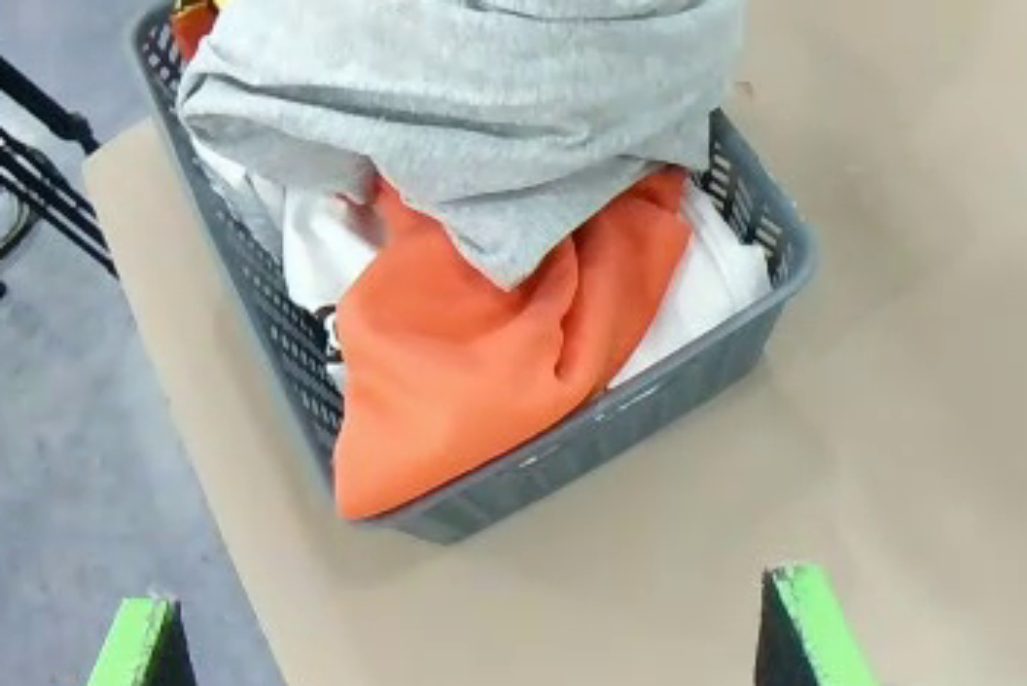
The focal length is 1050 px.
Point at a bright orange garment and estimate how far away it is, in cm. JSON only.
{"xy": [465, 369], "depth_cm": 38.7}
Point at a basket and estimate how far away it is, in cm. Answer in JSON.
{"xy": [765, 217], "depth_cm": 43.1}
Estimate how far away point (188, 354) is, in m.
0.582
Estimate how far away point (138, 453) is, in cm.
151.9
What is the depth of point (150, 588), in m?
1.433
